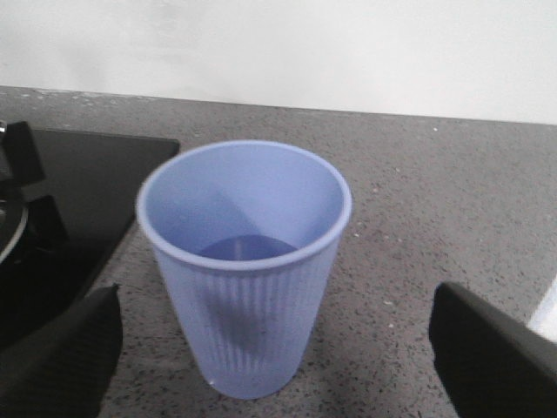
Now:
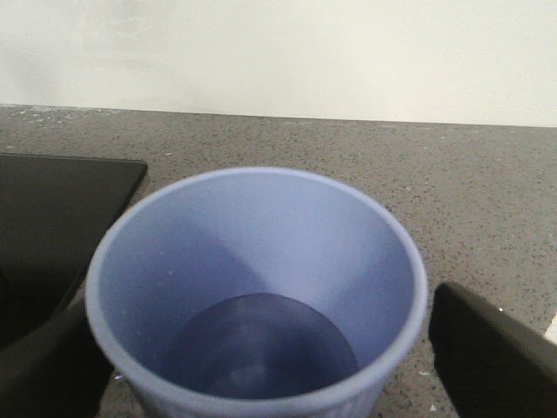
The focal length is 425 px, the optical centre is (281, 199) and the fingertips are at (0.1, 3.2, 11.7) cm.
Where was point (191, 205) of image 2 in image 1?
[209, 166]
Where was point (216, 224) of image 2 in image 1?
[226, 181]
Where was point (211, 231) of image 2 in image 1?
[221, 186]
